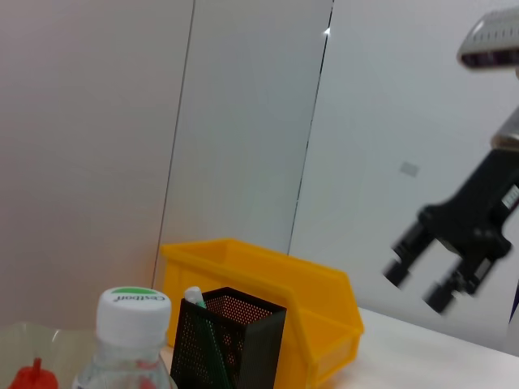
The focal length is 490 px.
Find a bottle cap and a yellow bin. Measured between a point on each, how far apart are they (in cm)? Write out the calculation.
Bottle cap: pixel (134, 314), depth ≈ 20.9 cm
Yellow bin: pixel (323, 323), depth ≈ 60.0 cm
Gap across the image ≈ 17.0 cm
Depth gap = 60.0 - 20.9 = 39.1 cm
Straight-line distance = sqrt(gap across the image^2 + depth gap^2) = sqrt(17.0^2 + 39.1^2) = 42.6 cm
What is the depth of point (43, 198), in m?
0.461
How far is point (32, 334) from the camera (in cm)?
45.5
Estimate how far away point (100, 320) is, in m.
0.213
